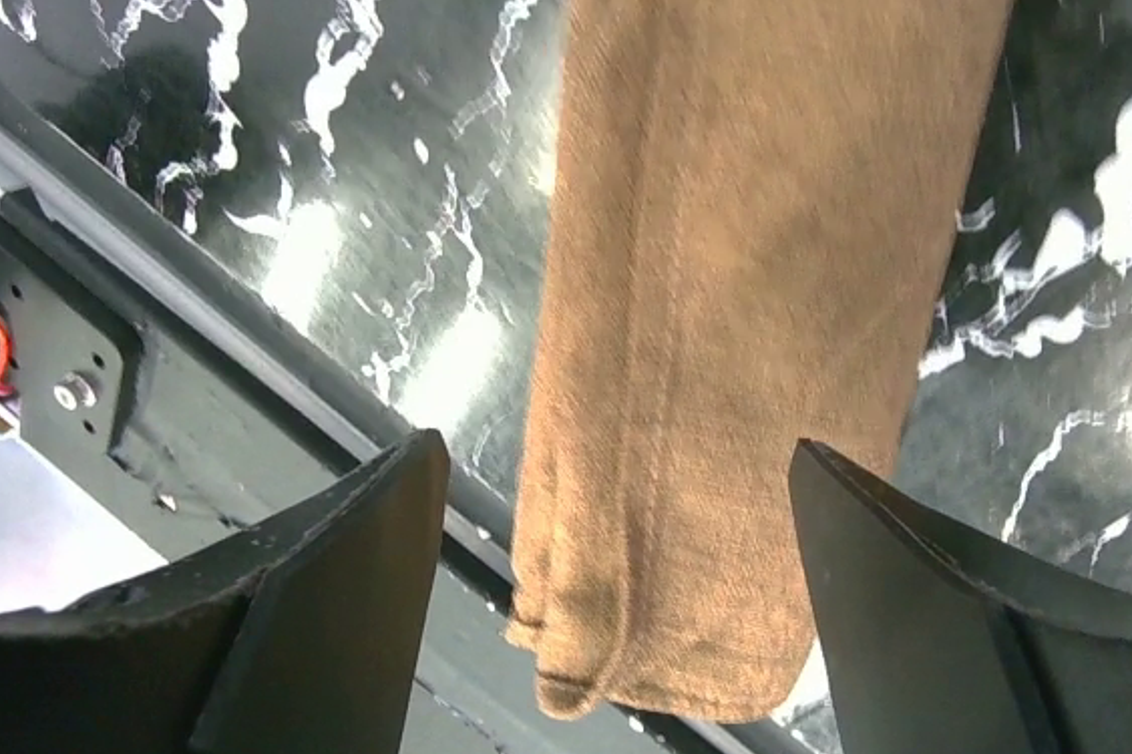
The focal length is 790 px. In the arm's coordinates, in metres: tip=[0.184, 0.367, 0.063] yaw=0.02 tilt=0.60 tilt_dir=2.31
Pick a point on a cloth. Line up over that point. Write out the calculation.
Cloth: pixel (787, 25)
Spot straight below the gripper: (656, 401)
Error right in the image ≈ 0.022 m
Error up in the image ≈ 0.075 m
Image right, in the arm's axes = (cos(yaw), sin(yaw)) = (cos(0.02), sin(0.02)) = (1.000, 0.020)
Image up, in the arm's axes = (-sin(yaw), cos(yaw)) = (-0.020, 1.000)
Move = error right · image right + error up · image up = 0.022 · (1.000, 0.020) + 0.075 · (-0.020, 1.000) = (0.020, 0.075) m
Goal = tip + move = (0.184, 0.367) + (0.020, 0.075) = (0.204, 0.442) m
Distance to move = √(0.020² + 0.075²) = 0.078 m
Lined up already (within 0.02 m)? 0.078 ≥ 0.02, so no
